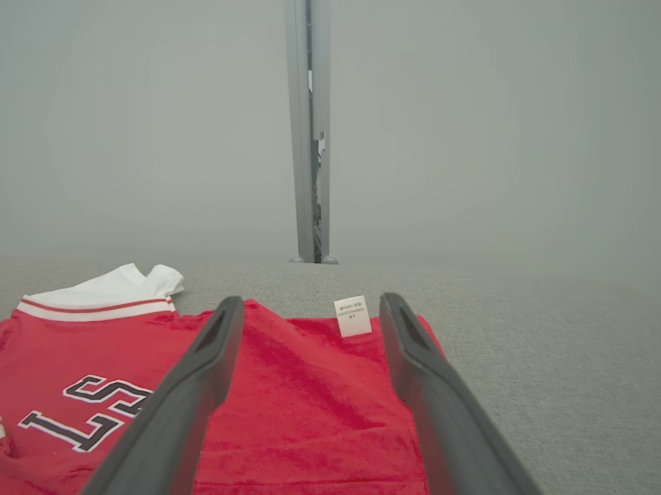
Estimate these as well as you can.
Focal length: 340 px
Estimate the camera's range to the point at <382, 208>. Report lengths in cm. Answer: 68.6 centimetres
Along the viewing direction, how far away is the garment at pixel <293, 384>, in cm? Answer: 22.9 centimetres
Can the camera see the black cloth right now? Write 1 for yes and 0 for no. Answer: 0
